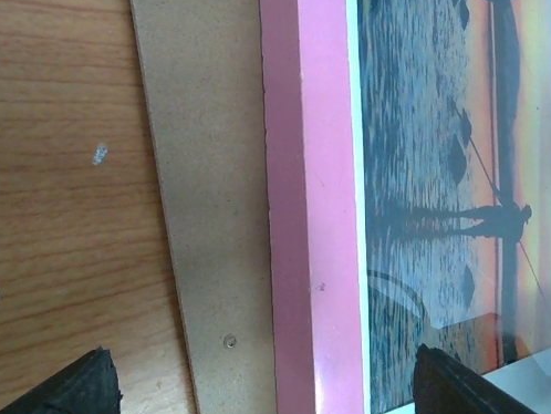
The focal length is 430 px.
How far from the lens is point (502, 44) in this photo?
0.743 feet

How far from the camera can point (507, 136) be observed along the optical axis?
23.1 cm

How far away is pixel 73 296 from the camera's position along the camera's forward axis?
0.11m

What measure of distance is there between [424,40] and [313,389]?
5.85 inches

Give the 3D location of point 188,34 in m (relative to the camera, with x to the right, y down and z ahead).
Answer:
(-0.026, -0.051, 0.130)

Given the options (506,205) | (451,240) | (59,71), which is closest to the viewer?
(59,71)

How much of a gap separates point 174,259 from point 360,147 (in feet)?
0.27

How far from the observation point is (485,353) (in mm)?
213

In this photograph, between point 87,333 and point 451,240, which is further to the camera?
point 451,240

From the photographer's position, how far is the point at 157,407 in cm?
12.2

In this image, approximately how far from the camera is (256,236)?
0.14 m

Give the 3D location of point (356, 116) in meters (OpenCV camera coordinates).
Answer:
(0.031, -0.034, 0.166)

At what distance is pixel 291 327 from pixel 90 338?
6.0 centimetres

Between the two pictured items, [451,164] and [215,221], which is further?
[451,164]

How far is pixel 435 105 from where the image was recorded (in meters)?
0.20

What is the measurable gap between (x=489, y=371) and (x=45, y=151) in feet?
0.71

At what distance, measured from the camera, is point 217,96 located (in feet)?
0.44

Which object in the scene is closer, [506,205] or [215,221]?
[215,221]

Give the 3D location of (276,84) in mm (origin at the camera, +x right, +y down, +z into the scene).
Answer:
(0, -39, 139)

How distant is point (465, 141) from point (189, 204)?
0.14 meters

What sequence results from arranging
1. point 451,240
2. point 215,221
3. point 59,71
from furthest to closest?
point 451,240
point 215,221
point 59,71

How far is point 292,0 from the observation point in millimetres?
133
